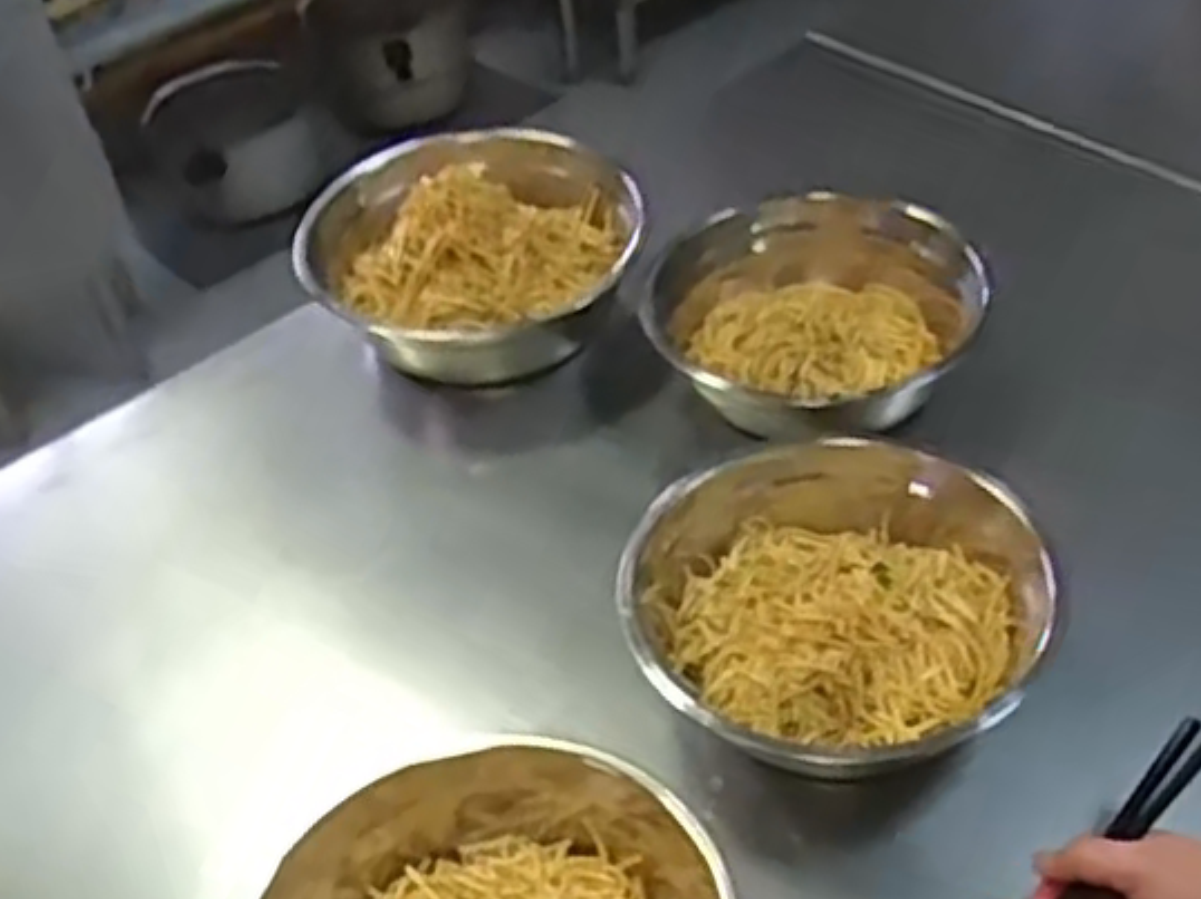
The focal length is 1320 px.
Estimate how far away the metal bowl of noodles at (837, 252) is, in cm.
94.0
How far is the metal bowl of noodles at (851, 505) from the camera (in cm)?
76.4
